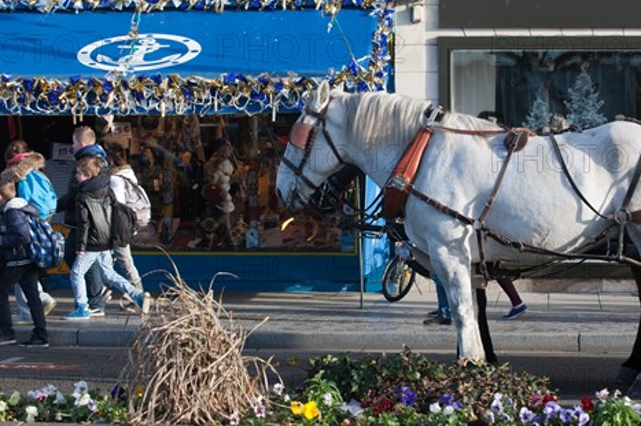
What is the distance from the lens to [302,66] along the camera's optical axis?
1353cm

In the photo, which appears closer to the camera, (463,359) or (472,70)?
(463,359)

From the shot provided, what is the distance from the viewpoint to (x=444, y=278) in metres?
7.26

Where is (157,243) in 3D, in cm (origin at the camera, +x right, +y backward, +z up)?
(-220, -1553, -42)

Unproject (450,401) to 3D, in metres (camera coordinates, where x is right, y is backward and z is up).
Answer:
(0.72, -6.30, -1.04)

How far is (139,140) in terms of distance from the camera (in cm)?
1554

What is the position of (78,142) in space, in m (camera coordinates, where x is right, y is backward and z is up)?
(-2.68, -12.82, 0.79)

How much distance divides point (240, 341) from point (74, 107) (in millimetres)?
8064

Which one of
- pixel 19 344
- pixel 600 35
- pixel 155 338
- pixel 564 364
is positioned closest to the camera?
pixel 155 338

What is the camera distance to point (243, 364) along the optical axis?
6.38 metres

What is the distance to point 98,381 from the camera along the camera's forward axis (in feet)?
29.4

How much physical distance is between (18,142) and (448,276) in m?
7.04

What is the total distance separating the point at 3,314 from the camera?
37.3ft

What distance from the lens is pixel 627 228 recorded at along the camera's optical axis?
23.7ft

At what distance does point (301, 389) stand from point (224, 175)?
8.78 m

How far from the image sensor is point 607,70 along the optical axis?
570 inches

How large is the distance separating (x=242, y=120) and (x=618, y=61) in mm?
4934

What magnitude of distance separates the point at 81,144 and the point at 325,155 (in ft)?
18.5

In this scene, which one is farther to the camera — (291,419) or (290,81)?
(290,81)

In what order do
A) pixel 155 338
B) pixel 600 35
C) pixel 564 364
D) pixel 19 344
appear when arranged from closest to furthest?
1. pixel 155 338
2. pixel 564 364
3. pixel 19 344
4. pixel 600 35

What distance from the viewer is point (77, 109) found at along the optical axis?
13683mm

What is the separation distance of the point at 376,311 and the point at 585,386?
499 centimetres

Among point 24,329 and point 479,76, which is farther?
point 479,76
